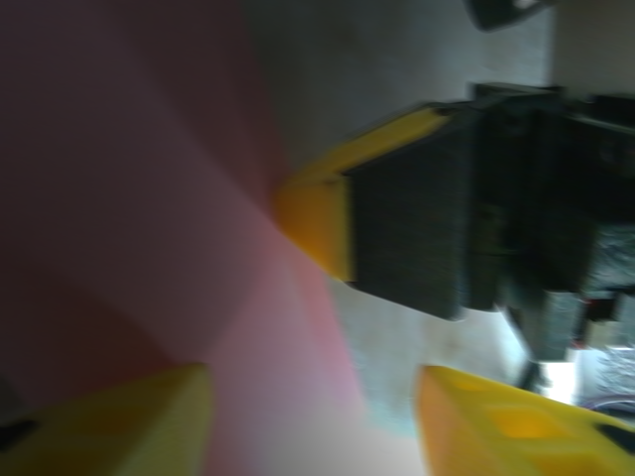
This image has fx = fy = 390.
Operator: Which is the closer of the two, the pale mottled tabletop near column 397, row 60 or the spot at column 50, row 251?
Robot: spot at column 50, row 251
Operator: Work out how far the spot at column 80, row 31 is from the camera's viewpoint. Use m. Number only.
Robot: 0.095
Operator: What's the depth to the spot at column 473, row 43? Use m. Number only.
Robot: 0.259
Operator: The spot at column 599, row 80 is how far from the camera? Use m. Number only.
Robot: 0.109
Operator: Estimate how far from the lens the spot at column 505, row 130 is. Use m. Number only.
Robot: 0.101
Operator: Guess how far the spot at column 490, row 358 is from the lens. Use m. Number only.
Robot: 0.335
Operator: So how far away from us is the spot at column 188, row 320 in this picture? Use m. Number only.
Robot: 0.124
